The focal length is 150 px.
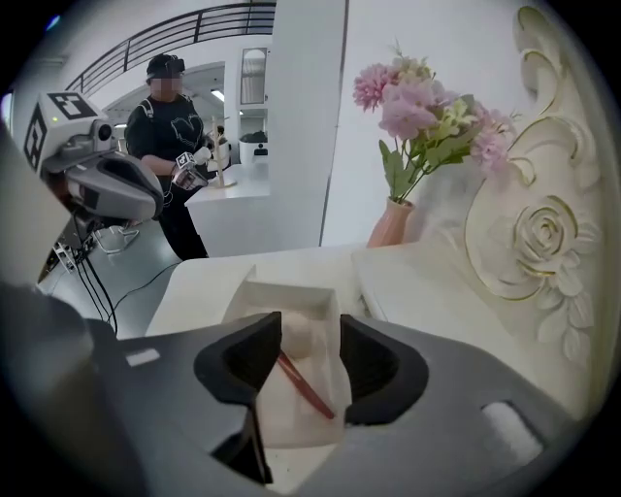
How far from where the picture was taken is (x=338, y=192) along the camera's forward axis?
50.7cm

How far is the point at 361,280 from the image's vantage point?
0.438 ft

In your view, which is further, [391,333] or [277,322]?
[277,322]

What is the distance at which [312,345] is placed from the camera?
15.2cm

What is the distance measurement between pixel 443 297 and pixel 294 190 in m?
0.57

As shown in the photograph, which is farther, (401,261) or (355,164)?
(355,164)

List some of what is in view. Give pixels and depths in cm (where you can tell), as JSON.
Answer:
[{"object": "pale round puff", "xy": [302, 342]}, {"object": "red makeup stick", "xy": [308, 388]}, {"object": "table", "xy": [199, 287], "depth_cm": 20.4}, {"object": "open vanity drawer", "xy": [259, 291], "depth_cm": 15.8}]

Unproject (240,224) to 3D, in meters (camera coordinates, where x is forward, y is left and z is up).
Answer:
(0.610, 0.308, 0.093)

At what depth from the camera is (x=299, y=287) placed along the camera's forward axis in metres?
0.16

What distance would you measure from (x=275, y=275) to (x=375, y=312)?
17.4 cm

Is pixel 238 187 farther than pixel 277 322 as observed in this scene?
Yes

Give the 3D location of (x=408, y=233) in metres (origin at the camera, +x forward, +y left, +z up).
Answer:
(0.213, -0.160, 0.020)

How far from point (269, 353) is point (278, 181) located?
56.0 cm

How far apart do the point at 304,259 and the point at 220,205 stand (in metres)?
0.48

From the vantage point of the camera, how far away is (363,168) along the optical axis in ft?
1.11

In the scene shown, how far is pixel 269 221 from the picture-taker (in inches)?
24.78

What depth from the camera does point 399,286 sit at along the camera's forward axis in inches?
4.98

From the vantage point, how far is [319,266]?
0.26 meters
